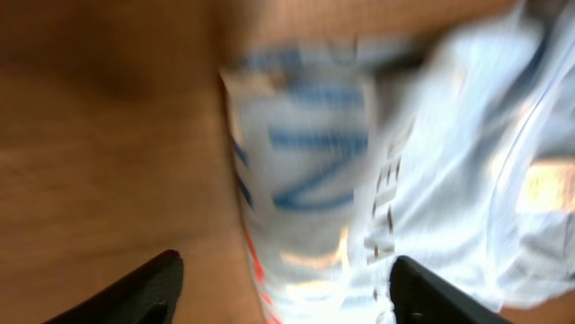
The forward offset of the small tag at column 548, row 190 from the gripper's fingertips along the tool axis is 2.2 inches.
With respect to the gripper tips, the lateral displacement of the small tag at column 548, row 190 is 5.3 inches right.
